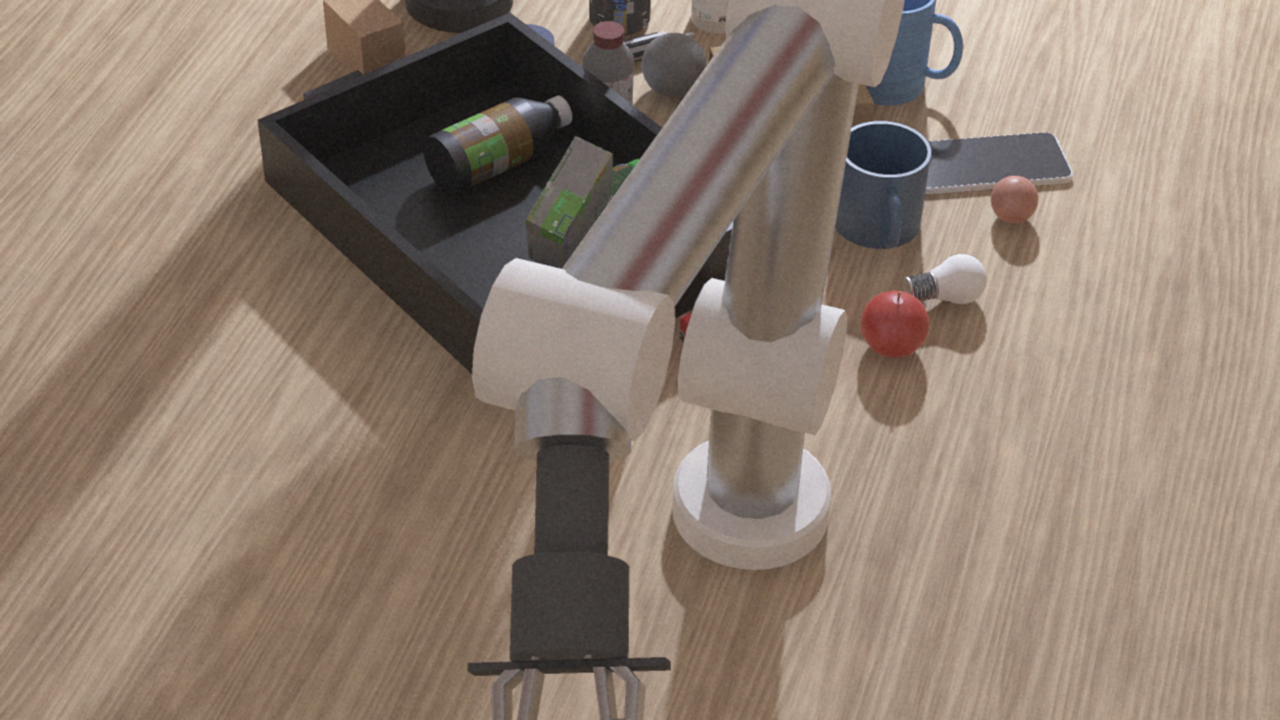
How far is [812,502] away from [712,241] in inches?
14.62

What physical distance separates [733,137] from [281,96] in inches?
34.39

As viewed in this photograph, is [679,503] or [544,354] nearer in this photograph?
[544,354]

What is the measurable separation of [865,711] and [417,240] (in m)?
0.668

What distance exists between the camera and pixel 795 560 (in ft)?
5.694

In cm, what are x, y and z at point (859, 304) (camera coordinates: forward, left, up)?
(197.4, -20.3, 5.1)

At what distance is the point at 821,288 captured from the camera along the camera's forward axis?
1.611m

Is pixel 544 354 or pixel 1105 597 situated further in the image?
pixel 1105 597

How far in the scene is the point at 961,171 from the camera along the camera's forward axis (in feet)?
6.921

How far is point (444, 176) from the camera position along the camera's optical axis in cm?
206.2

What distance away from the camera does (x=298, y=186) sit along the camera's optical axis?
6.648 feet

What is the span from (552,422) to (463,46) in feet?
2.836

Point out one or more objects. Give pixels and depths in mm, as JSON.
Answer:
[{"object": "bulb", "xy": [949, 281], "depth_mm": 1948}, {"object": "box", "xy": [569, 204], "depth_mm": 1862}]

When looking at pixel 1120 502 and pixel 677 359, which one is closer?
pixel 1120 502

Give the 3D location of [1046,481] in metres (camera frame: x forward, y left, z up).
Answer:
(1.813, -0.345, -0.103)

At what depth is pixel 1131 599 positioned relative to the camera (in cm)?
171.9

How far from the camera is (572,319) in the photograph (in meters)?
1.374

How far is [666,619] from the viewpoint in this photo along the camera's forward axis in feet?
5.556
